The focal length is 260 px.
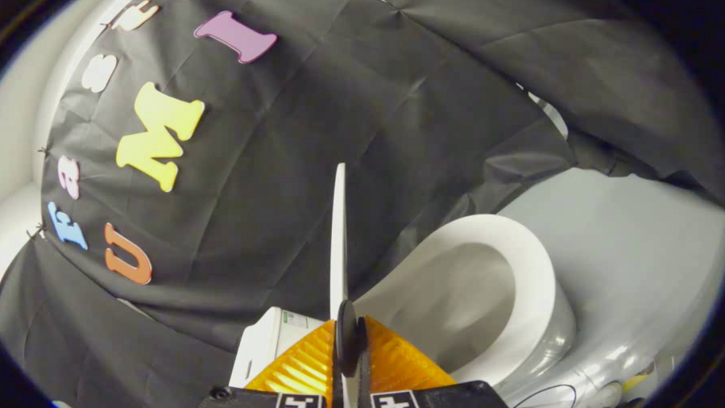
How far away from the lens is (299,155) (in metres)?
0.912

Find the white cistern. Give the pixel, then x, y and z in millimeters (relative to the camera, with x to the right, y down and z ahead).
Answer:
(267, 340), at (-194, 321, 438)

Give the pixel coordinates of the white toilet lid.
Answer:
(337, 231)

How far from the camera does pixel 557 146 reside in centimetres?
73.2

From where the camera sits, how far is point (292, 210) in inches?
38.80

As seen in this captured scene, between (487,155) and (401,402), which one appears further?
(487,155)

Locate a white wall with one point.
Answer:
(2, 167)

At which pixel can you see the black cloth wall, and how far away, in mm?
(312, 126), 884 mm

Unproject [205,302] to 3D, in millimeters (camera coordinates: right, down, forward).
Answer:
(-786, 558, 1038)

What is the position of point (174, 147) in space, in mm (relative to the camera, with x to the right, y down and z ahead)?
(-687, -256, 750)

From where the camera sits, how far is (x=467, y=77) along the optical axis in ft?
2.366

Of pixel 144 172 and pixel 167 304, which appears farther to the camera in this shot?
pixel 167 304

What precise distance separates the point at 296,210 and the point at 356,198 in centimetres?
24.1

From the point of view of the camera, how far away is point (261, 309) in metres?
1.140

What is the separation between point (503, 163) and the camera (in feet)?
3.040

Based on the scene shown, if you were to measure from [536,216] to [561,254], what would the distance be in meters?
0.232

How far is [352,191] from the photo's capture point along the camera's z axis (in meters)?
1.021

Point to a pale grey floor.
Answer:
(642, 247)

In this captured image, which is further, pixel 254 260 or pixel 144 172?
pixel 254 260

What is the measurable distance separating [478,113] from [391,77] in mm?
340

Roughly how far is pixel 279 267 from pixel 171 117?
2.798 feet

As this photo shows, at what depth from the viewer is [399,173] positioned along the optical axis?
104.0 centimetres
